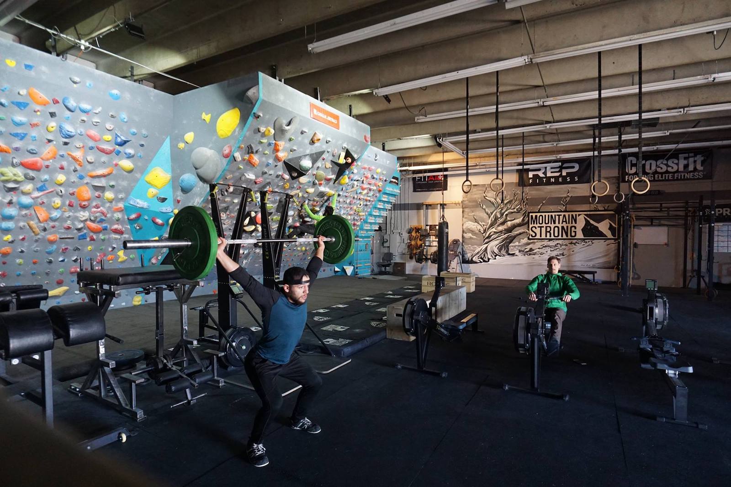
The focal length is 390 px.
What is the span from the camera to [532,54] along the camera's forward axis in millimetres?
4039

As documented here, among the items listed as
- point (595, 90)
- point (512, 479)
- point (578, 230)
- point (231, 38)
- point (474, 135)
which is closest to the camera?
point (512, 479)

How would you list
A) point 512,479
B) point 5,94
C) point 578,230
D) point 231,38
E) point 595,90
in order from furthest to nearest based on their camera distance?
point 578,230, point 595,90, point 231,38, point 5,94, point 512,479

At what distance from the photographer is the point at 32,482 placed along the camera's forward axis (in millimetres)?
1059

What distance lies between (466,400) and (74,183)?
4363mm

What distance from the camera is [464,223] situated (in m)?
10.8

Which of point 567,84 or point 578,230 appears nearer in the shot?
point 567,84

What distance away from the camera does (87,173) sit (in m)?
4.10

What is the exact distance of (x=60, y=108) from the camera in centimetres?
358

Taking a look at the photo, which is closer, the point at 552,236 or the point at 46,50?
the point at 46,50

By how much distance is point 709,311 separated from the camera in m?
5.88

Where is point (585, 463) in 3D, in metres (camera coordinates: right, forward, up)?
(1.09, 1.93, -1.09)

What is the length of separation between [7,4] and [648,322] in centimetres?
596

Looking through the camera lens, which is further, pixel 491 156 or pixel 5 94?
pixel 491 156

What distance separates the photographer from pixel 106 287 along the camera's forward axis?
282 cm

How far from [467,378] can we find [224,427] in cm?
184

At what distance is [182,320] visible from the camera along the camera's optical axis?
2912 mm

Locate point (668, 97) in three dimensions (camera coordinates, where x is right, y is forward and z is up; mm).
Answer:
(4567, 5836, 2206)

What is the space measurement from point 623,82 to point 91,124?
21.3 ft

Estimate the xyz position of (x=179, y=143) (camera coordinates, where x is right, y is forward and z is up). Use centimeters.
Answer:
(-226, 472, 122)

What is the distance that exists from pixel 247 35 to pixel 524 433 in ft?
14.5

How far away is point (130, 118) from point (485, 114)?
5532 mm

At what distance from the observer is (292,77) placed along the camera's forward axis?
232 inches
